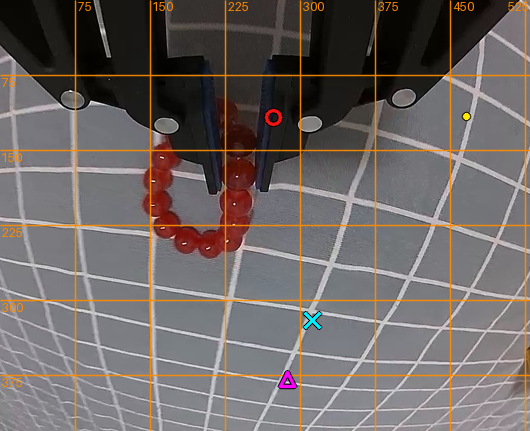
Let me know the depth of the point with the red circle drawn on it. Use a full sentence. In this image, the depth of the point with the red circle drawn on it is roughly 3.3 in.
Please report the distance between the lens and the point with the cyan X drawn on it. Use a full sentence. The camera's distance to the point with the cyan X drawn on it comes out to 7.1 in.
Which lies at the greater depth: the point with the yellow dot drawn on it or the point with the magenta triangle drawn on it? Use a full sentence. Comparing the point with the yellow dot drawn on it with the point with the magenta triangle drawn on it, the object at greater depth is the point with the magenta triangle drawn on it.
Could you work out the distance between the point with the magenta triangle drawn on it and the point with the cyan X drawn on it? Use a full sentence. As the crow flies, the point with the magenta triangle drawn on it to the point with the cyan X drawn on it is 2.6 in.
